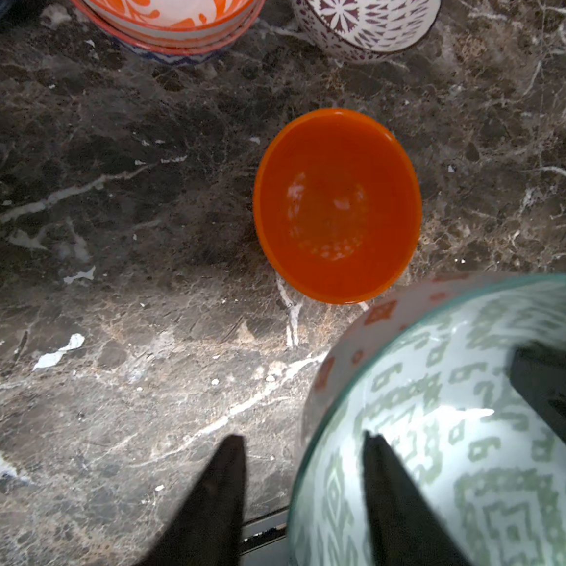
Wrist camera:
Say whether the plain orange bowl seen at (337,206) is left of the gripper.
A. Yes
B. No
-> B. No
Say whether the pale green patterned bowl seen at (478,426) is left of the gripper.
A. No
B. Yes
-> A. No
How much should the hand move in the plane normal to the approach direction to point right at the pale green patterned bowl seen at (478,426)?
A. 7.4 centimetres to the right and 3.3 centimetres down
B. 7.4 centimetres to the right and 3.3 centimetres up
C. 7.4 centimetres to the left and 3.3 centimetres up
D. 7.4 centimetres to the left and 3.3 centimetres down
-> A. 7.4 centimetres to the right and 3.3 centimetres down
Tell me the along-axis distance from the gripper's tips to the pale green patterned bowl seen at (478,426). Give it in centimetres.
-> 3.3 centimetres.
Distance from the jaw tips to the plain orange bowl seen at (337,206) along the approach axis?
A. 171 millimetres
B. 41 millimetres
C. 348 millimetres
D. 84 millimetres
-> A. 171 millimetres
